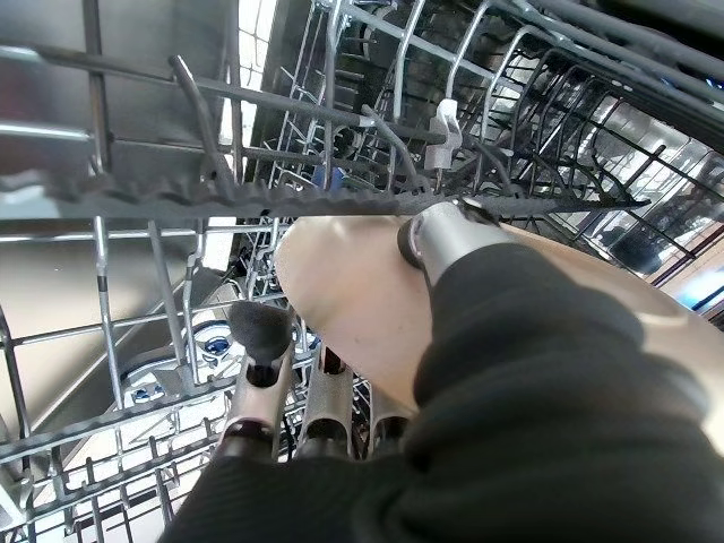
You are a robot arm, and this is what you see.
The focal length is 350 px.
Less than 2 cm between the lens and pixel 643,492? True or false?
false
In this picture, how far from the camera is pixel 614,385 in centimetres?
4.4 cm
I want to know how far pixel 609,526 is from the camera. (in centimetres)
3.9 cm
distance from camera to pixel 552,362 in centimetres?
4.8 cm
